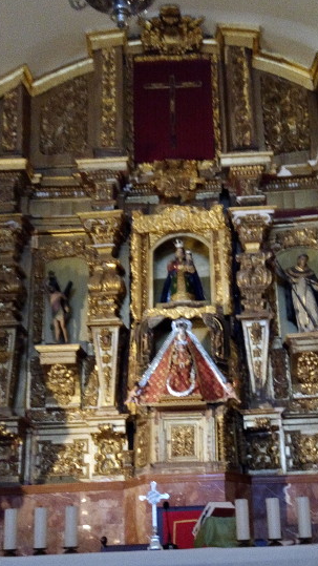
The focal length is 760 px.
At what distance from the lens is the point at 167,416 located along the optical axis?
27.1 feet

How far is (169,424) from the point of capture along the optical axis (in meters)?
8.25

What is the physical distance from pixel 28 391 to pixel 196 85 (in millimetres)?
4566

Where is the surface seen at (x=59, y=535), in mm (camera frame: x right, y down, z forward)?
(-1074, 2705, 8017)

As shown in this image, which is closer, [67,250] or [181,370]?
[181,370]

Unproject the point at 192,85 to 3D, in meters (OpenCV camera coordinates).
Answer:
(0.45, -2.59, 10.27)

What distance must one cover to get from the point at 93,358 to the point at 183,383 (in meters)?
1.44

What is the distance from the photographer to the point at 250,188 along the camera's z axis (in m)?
9.50

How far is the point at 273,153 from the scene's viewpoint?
9.67 meters

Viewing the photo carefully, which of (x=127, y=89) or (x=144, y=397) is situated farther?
(x=127, y=89)

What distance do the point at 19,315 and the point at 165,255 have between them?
2.01 metres

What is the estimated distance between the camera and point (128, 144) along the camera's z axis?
9.97 m

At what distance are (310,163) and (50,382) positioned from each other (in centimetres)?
421

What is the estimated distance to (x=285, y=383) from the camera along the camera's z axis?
8.93 metres

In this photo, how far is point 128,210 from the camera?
9.95 m

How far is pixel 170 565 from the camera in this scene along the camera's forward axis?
3.98 metres

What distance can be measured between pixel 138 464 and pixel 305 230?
3642 mm

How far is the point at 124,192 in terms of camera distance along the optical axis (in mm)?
9920

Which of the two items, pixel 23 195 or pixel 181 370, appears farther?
pixel 23 195

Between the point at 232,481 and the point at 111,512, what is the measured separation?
1.40 metres

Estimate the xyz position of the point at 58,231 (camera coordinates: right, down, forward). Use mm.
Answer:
(-1285, -649, 9844)
